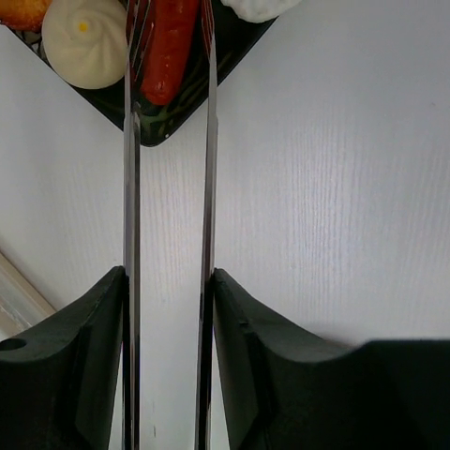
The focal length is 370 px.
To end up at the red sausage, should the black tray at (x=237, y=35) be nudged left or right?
left

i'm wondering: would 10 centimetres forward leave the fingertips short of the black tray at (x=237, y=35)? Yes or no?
Yes

